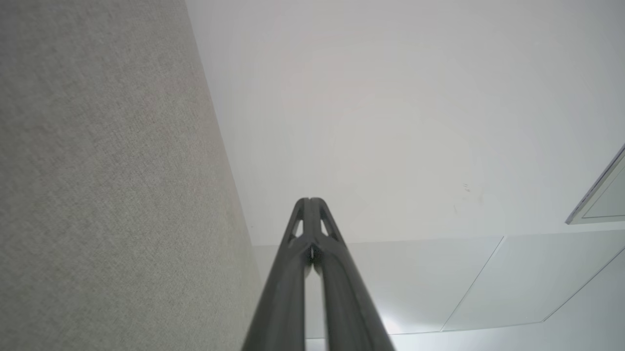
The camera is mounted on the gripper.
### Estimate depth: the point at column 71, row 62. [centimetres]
14.0

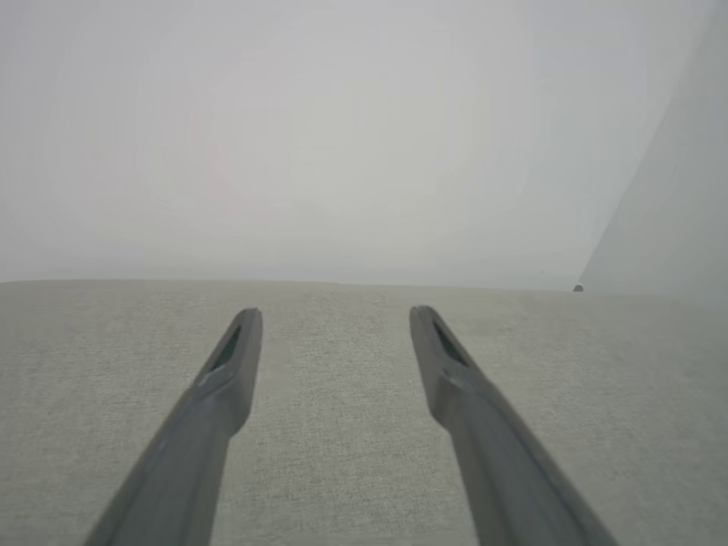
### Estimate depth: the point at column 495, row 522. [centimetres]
5.9

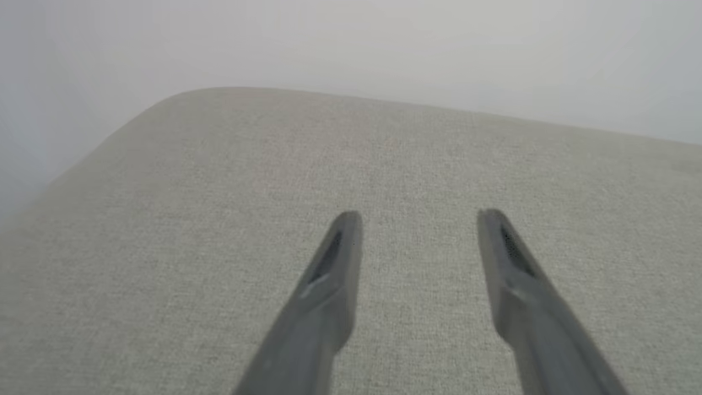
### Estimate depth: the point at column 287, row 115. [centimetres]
44.4

